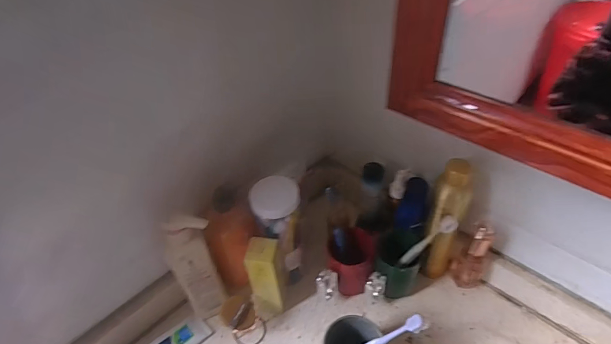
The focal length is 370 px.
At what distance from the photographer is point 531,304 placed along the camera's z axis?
57.6 cm

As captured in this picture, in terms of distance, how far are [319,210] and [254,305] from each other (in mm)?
207

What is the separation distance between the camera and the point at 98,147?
63.4 cm

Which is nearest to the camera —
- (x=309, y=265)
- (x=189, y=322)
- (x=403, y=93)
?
(x=403, y=93)

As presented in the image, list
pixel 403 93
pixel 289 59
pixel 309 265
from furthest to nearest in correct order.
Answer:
pixel 289 59, pixel 309 265, pixel 403 93

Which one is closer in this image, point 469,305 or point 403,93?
point 403,93

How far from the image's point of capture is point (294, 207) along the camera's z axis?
1.766ft

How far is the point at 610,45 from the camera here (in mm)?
614

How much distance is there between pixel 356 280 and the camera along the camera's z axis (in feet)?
1.89

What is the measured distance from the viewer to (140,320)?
0.57 meters

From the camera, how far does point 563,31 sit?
6.566 feet

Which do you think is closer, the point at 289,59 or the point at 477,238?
the point at 477,238

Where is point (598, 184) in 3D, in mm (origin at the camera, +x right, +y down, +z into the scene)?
(247, 10, 315)

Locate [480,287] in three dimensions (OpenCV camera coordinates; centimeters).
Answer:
(29.2, 19.2, 62.4)

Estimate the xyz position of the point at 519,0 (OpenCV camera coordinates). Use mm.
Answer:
(1163, -934, 2035)

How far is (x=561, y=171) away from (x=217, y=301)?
1.591 ft

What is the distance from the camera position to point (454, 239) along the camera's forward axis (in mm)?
605

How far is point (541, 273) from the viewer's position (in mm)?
559

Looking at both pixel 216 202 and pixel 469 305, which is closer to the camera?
pixel 216 202

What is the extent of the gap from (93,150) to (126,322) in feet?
0.93

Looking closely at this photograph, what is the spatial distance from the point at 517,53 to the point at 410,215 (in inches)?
81.19

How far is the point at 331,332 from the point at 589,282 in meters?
0.36

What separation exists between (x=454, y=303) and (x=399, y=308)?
86 mm
